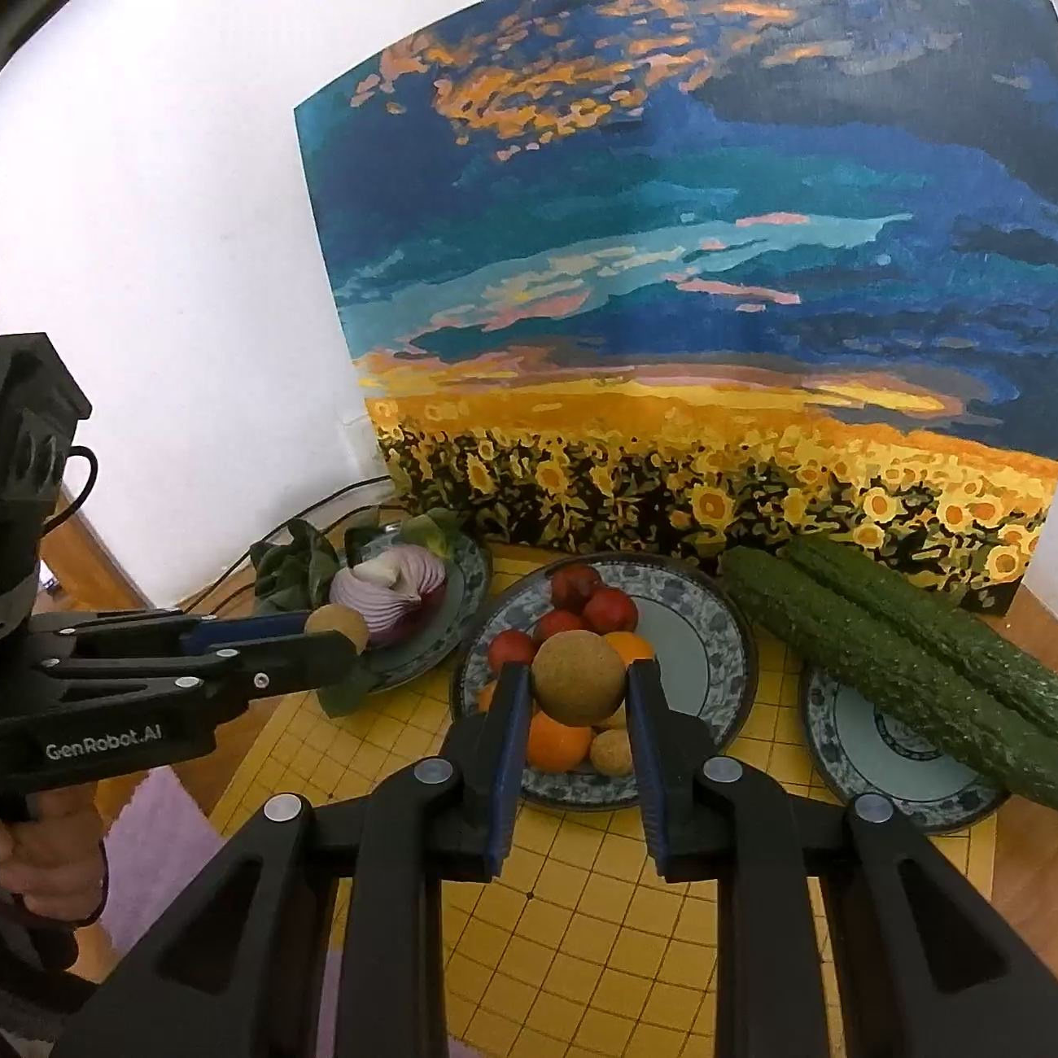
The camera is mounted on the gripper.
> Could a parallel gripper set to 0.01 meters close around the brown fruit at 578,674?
No.
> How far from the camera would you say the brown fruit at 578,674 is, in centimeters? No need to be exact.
11 centimeters.
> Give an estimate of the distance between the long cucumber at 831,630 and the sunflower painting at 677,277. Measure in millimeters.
193 millimeters.
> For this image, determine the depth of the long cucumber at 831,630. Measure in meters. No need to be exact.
0.22 meters.
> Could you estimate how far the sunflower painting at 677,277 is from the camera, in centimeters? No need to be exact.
23 centimeters.
